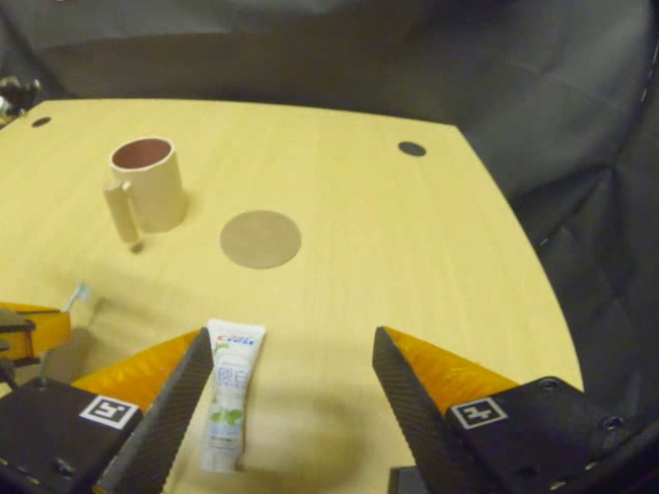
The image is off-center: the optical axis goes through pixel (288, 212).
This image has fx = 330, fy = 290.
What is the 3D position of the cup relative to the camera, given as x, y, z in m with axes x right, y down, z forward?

-0.159, -0.029, 0.339

